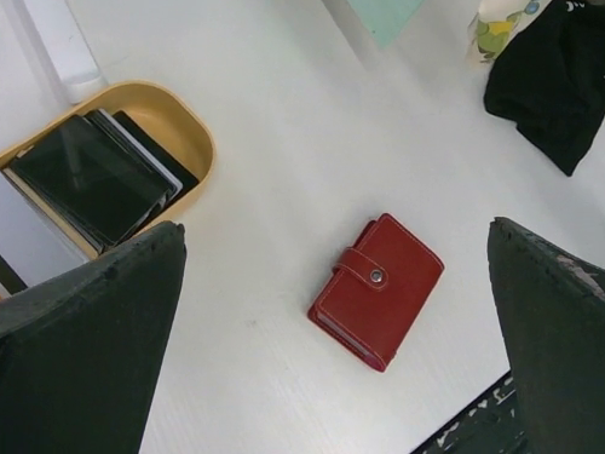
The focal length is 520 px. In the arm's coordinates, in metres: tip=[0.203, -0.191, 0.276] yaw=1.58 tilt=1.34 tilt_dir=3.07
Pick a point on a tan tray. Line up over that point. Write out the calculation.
Tan tray: at (197, 133)
Going straight down, the gripper lands at: (218, 341)
Error right in the picture ≈ -0.033 m
Error up in the picture ≈ 0.152 m
Picture right, in the arm's axes = (cos(yaw), sin(yaw)) = (cos(1.58), sin(1.58)) = (-0.009, 1.000)
Picture up, in the arm's axes = (-sin(yaw), cos(yaw)) = (-1.000, -0.009)
Move = error right × picture right + error up × picture up = -0.033 × (-0.009, 1.000) + 0.152 × (-1.000, -0.009) = (-0.152, -0.034) m
Goal = tip + move = (0.203, -0.191) + (-0.152, -0.034) = (0.051, -0.225) m
Distance to move = √((-0.152)² + (-0.034)²) = 0.156 m
Lined up before the move (within 0.02 m)? 0.156 ≥ 0.02, so no
